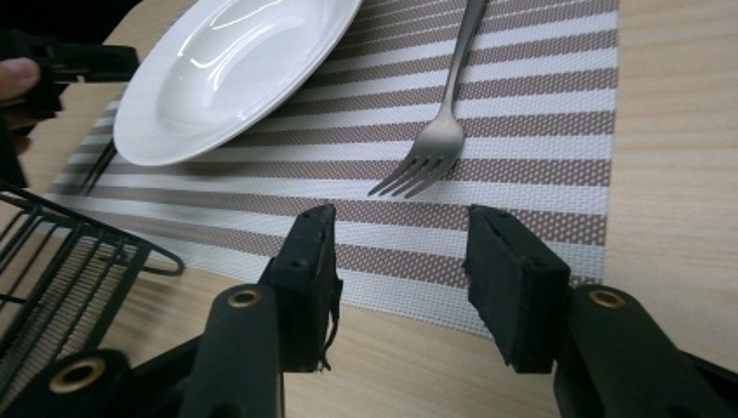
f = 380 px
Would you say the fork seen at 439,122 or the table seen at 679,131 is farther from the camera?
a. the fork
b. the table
a
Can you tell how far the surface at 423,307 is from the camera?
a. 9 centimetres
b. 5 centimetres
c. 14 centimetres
c
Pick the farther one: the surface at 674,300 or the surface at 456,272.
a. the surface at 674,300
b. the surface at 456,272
b
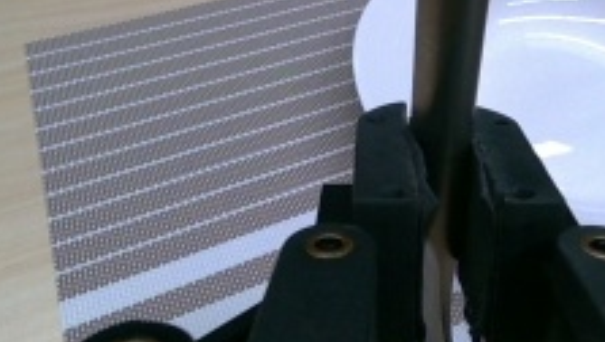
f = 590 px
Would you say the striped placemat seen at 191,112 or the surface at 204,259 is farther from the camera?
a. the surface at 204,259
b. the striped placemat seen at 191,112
b
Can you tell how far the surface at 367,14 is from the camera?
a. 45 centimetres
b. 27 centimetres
b
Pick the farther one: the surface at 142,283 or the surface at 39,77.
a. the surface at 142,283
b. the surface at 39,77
b
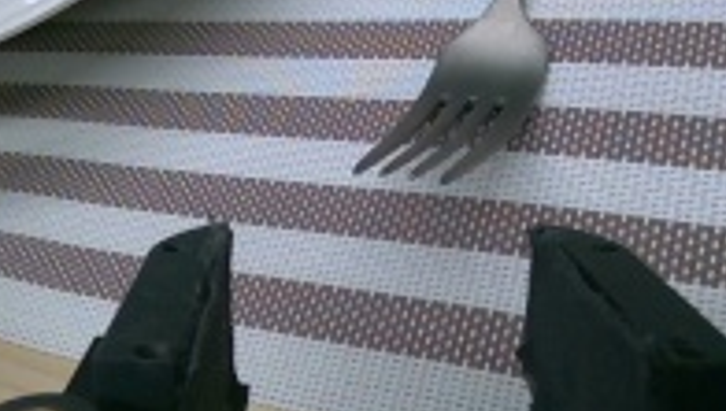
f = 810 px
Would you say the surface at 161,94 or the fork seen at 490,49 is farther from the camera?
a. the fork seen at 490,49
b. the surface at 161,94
b
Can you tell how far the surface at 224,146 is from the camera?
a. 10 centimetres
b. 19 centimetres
b
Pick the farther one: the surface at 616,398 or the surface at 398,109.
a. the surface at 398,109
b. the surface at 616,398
a
